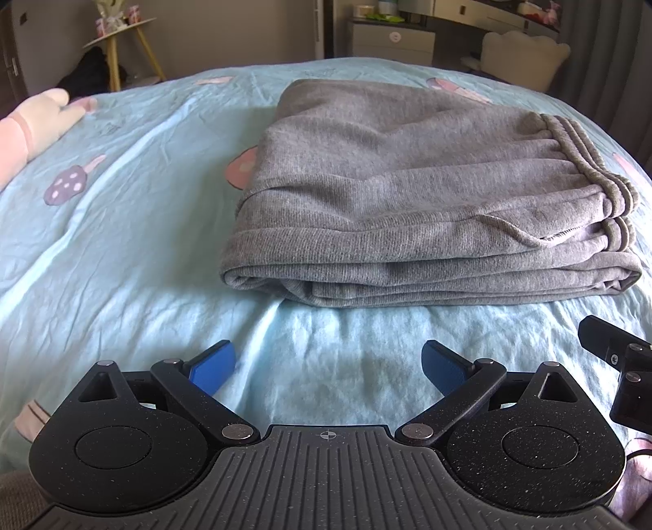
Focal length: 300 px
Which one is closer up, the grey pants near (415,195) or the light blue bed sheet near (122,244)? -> grey pants
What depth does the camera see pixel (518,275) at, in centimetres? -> 16.2
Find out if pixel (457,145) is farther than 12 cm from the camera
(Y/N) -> Y
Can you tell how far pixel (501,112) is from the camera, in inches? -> 9.1
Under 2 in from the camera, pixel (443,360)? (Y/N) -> N
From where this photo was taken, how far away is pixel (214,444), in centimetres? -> 6.0
